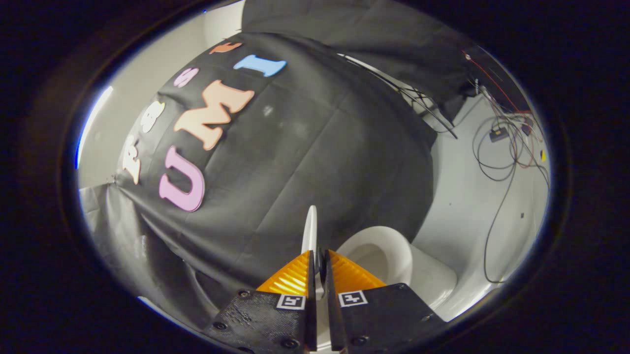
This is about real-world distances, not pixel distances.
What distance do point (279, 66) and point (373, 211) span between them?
83.7cm

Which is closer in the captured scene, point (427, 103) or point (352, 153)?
point (352, 153)

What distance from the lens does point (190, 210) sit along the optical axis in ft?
1.873

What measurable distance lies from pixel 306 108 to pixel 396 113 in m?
0.396

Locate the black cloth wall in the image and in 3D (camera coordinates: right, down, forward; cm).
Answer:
(315, 148), at (-1.3, -12.9, 54.9)

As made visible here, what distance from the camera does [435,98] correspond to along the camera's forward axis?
650mm

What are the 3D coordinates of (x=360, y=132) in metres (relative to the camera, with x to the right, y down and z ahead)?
(0.151, -0.200, 0.549)

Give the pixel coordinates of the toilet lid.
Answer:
(310, 231)

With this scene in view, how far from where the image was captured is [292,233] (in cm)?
56.2

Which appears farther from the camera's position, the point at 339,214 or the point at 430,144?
the point at 430,144

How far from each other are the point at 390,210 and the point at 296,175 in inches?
15.13

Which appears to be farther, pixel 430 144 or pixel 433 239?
pixel 430 144

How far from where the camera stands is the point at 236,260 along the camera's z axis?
560 mm

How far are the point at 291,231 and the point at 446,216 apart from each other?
583 mm

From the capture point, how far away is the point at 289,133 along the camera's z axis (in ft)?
1.798

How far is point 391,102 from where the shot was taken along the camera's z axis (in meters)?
0.584

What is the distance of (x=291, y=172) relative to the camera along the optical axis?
21.73 inches

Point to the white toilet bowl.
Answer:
(381,253)

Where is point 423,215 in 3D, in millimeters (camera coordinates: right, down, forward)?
(426, 165, 536)

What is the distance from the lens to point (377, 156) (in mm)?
559

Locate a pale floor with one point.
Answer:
(463,206)
